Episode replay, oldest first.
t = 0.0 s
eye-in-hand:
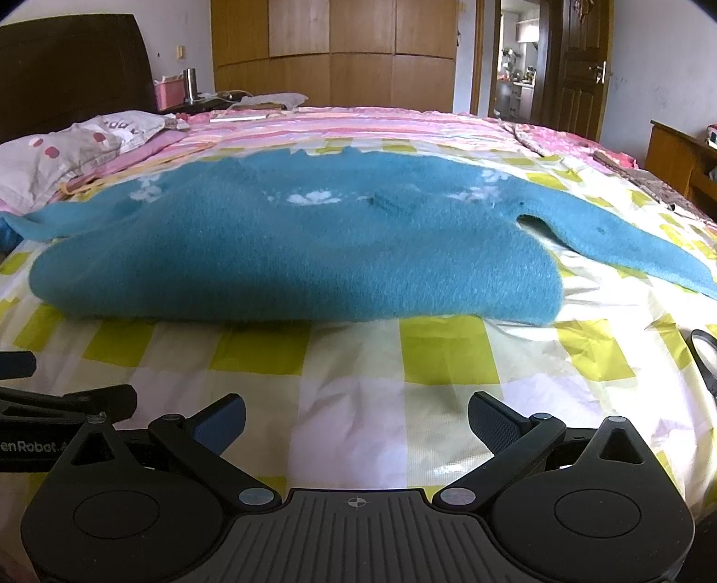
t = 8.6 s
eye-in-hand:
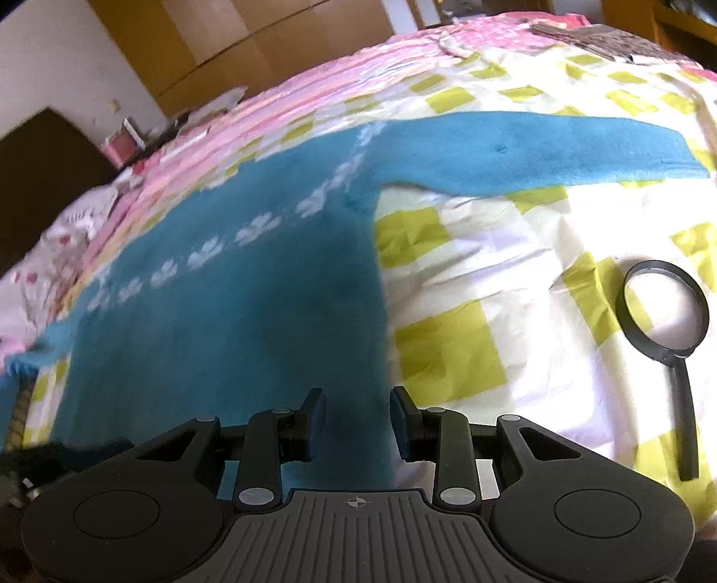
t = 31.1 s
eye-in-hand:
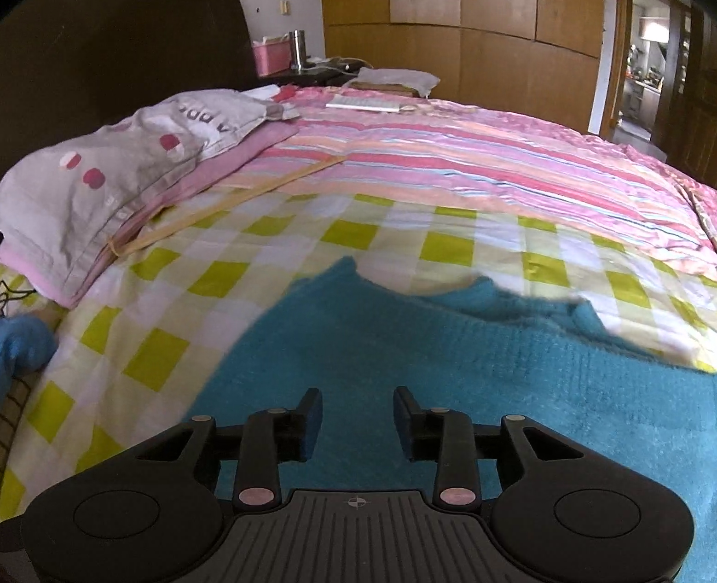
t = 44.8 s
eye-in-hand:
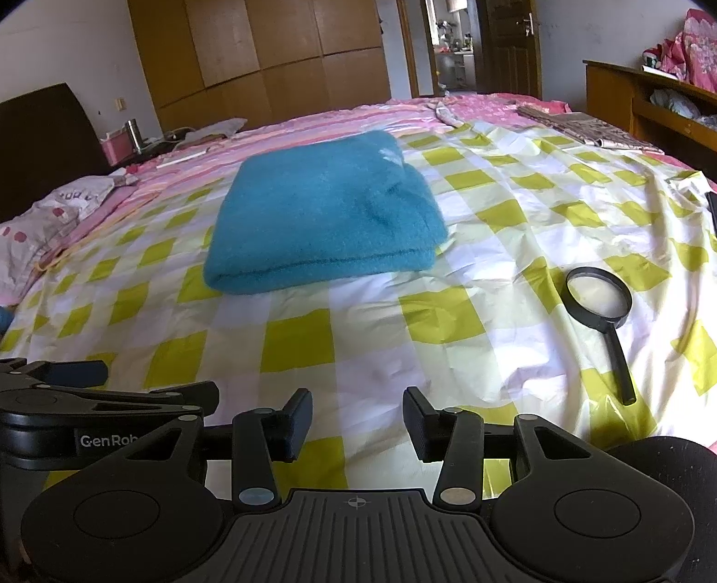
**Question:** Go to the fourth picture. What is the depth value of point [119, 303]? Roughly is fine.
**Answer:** I'd say 354 mm.

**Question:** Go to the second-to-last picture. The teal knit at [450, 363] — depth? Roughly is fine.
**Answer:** About 217 mm from the camera.

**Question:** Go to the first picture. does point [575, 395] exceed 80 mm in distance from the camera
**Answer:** Yes.

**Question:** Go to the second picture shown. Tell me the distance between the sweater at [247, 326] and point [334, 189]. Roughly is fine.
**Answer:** About 144 mm, straight-line.

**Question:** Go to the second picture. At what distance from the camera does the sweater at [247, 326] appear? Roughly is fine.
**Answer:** That's 249 mm.

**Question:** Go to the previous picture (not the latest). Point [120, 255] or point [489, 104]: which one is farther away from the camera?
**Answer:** My answer is point [489, 104].

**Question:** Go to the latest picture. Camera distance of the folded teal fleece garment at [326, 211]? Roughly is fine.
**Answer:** Somewhere near 307 mm.

